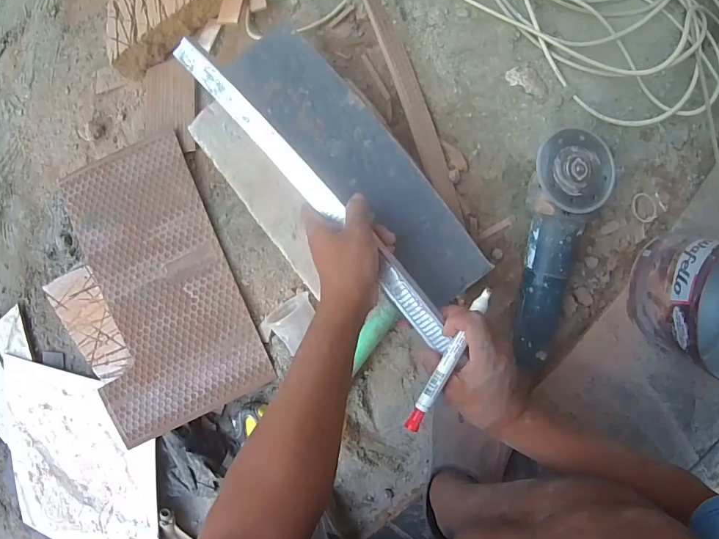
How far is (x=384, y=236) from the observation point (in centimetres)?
45.1

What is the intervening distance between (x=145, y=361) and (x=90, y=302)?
128 mm

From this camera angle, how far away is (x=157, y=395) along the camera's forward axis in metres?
0.559

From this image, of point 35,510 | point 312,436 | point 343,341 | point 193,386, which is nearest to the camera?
point 312,436

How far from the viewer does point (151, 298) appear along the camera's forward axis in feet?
1.877

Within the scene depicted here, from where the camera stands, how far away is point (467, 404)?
400mm

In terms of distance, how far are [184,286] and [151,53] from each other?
380mm

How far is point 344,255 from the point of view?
403 mm

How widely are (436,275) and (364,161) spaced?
0.498ft

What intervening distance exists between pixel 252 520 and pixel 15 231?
76.0cm

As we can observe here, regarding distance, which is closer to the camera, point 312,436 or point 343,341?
point 312,436

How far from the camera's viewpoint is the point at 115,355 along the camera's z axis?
0.569 m

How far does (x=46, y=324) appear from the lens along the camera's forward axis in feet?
2.215

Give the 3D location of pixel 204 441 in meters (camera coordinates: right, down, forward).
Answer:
(-0.225, 0.248, 0.595)

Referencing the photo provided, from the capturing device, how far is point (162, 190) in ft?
1.940

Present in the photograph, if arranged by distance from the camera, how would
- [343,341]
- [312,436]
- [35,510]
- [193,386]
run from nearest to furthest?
[312,436]
[343,341]
[193,386]
[35,510]

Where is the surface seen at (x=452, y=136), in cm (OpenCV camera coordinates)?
(12.4, -17.7, 57.2)

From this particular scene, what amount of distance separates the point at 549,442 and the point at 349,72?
0.516m

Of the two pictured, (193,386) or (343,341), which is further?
(193,386)

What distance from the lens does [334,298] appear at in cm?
39.5

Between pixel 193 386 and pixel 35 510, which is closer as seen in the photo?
pixel 193 386

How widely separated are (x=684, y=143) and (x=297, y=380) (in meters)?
0.630

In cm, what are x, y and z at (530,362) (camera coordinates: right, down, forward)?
(21.1, 10.9, 52.0)
